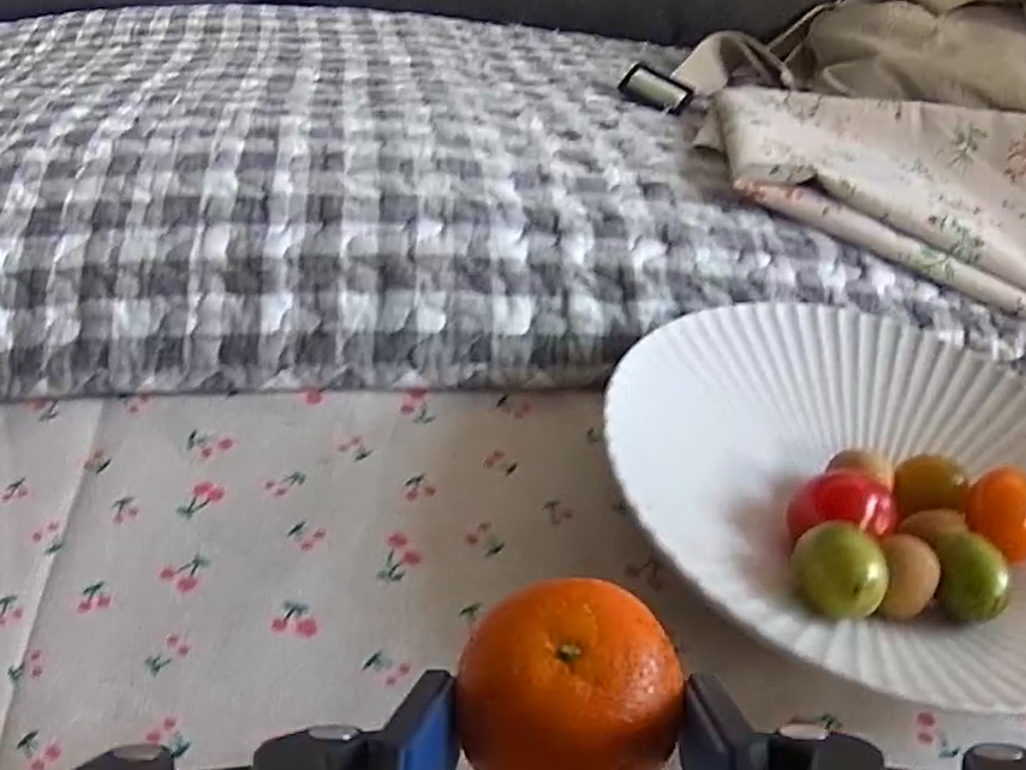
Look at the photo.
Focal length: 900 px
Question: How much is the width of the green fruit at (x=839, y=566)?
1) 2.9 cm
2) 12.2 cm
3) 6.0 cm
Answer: 1) 2.9 cm

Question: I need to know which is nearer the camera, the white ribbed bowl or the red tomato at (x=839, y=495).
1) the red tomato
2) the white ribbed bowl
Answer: 1) the red tomato

